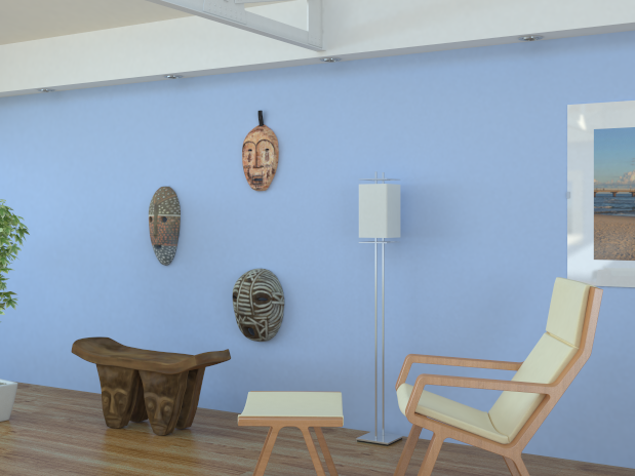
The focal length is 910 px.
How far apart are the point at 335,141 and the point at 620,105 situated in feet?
5.43

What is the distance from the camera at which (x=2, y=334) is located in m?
7.03

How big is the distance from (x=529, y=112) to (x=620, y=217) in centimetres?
73

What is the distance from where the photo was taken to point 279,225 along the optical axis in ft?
18.7

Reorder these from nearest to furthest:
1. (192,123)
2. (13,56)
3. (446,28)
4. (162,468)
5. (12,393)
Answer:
(162,468) < (446,28) < (12,393) < (192,123) < (13,56)

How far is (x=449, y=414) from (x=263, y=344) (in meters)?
1.98

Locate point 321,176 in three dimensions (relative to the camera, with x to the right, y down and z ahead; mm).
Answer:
(24, -372, 5534)

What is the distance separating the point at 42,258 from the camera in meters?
6.78

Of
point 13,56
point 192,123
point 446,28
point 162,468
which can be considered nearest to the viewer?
point 162,468

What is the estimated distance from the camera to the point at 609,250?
15.3ft

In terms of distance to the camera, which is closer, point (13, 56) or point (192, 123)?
point (192, 123)

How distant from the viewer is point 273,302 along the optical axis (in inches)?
221

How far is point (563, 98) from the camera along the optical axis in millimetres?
4777

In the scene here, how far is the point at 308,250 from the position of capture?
559 centimetres

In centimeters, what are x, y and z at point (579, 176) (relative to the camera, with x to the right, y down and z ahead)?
(135, -32, 474)

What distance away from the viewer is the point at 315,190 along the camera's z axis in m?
5.56

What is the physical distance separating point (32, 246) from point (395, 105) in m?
3.16

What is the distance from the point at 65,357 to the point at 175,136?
1898mm

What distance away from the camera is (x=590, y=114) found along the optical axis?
4704 mm

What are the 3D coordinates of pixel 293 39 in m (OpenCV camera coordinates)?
(-0.13, -1.10, 5.02)

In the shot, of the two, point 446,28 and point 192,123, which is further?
point 192,123

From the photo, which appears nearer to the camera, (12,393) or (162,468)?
(162,468)

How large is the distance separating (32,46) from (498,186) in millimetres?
3593
